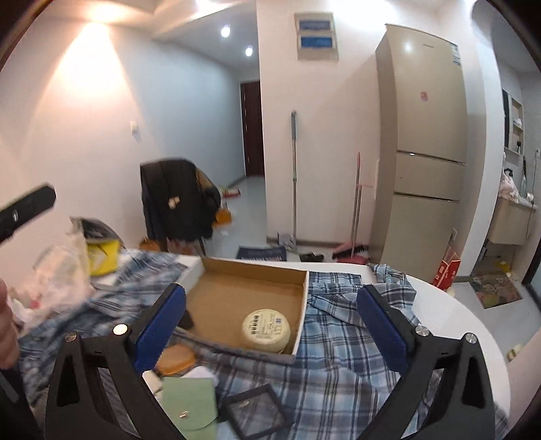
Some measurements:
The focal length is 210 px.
| which nearer the spot at pixel (238, 100) or the round cream tin at (266, 330) | round cream tin at (266, 330) |
| closer to camera (the cardboard box at (250, 288) vs the blue plaid shirt at (338, 338)) | blue plaid shirt |
| estimated depth of the orange-lidded jar at (176, 360) (inches) | 9.4 |
| the yellow container at (103, 257) observed depth (inches) | 17.9 |
| the spot at pixel (380, 127) vs the spot at pixel (365, 382) depth delta (inches) | 43.0 |
| less depth (the spot at pixel (202, 86) vs the spot at pixel (363, 121)) | spot at pixel (363, 121) |
